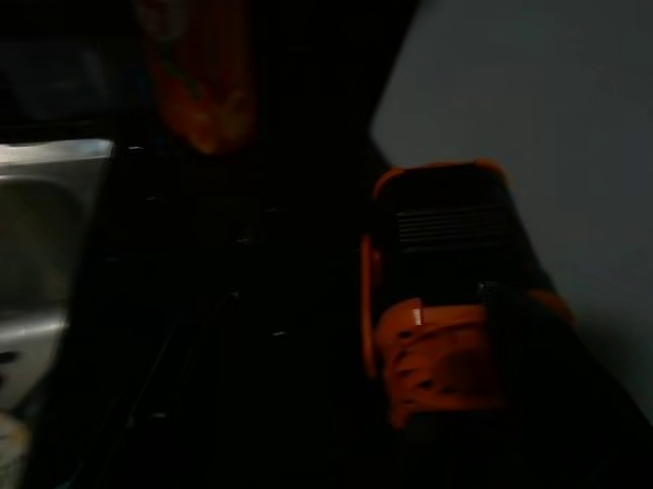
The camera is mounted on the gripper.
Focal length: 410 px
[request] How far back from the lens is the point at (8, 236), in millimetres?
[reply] Around 384 mm.
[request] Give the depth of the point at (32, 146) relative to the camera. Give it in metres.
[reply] The camera is 0.377 m from the point at (32, 146).
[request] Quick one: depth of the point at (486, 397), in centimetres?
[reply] About 10.4 cm.
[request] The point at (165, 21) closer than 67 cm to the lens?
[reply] yes
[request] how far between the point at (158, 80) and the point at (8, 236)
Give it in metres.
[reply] About 0.210 m.
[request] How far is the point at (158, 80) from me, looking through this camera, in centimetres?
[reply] The point at (158, 80) sits about 33.6 cm away.
